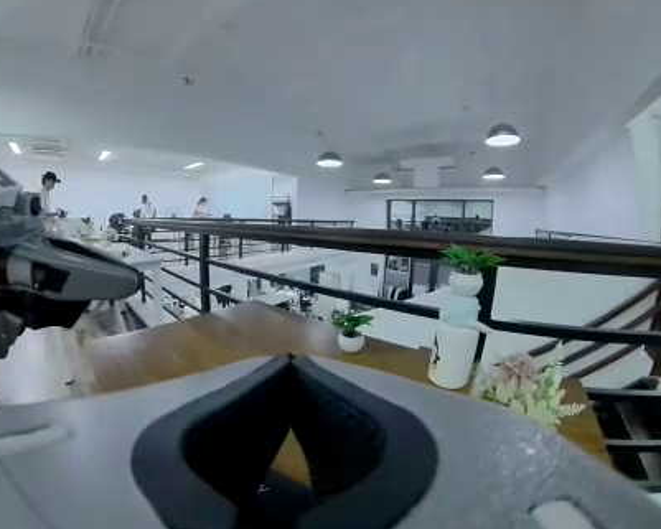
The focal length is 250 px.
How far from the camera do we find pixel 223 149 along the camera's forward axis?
3.60 meters

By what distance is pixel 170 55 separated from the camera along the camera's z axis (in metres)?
2.12

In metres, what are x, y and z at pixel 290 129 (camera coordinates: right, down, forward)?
(-0.656, -2.387, 3.958)

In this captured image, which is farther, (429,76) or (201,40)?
(429,76)

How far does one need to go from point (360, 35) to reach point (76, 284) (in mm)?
3433

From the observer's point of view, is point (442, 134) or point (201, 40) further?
point (442, 134)

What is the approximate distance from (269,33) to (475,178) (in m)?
4.67

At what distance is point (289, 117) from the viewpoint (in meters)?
3.78

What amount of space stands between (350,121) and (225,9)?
2.82 meters

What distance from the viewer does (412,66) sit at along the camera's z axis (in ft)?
8.75

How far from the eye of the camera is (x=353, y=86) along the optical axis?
317.4 centimetres

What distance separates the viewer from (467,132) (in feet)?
13.08

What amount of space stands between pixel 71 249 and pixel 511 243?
2.524 ft

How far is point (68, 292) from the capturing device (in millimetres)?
120

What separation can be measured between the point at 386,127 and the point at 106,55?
4625mm

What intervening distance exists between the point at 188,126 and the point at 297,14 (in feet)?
7.28

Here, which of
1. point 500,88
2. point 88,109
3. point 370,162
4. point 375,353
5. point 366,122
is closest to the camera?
point 375,353

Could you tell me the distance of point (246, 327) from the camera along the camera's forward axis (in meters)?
0.67

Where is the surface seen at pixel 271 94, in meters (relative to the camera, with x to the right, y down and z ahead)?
(-0.880, -2.681, 3.311)

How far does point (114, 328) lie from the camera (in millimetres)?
1722

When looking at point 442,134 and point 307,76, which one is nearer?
point 307,76

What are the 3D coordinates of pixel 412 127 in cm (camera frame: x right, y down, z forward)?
(158.6, -246.9, 414.1)

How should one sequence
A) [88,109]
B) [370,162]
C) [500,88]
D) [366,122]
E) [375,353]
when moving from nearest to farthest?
[375,353] → [88,109] → [500,88] → [366,122] → [370,162]
